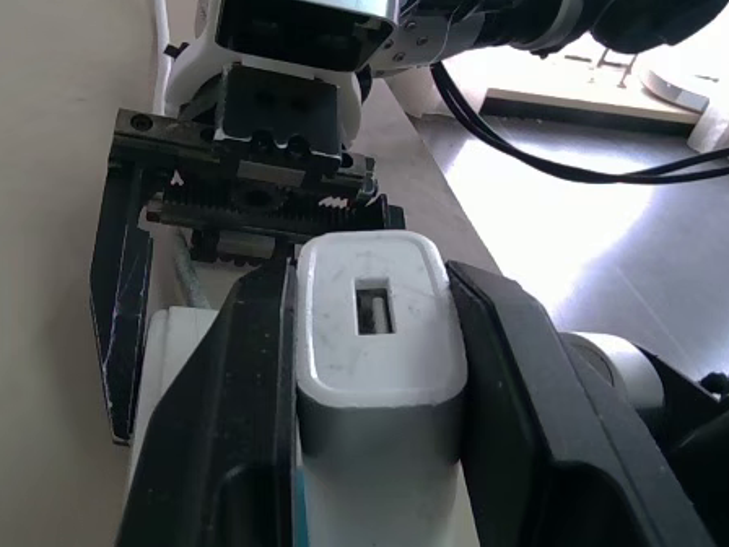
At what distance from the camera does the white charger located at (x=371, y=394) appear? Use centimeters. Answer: Approx. 7.8 cm
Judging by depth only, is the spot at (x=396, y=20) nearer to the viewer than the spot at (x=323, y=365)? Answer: No
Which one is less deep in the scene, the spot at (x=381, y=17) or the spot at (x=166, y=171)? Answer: The spot at (x=381, y=17)
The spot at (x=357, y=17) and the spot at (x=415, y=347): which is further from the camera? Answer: The spot at (x=357, y=17)
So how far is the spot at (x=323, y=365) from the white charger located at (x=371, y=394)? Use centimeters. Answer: Approx. 0.7 cm
